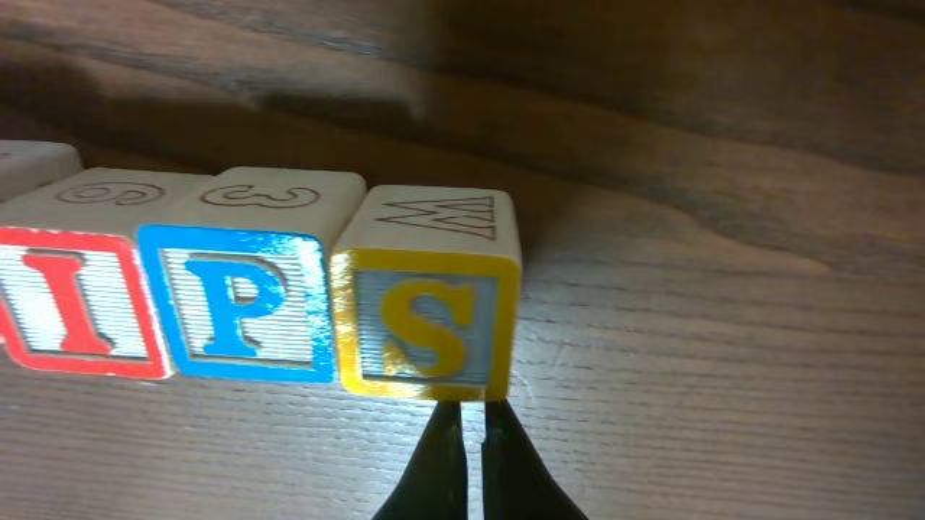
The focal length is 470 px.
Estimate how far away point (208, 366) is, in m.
0.09
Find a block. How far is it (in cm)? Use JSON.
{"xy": [425, 257], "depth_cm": 7.2}
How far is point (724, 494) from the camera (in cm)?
13.5
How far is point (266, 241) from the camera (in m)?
0.07
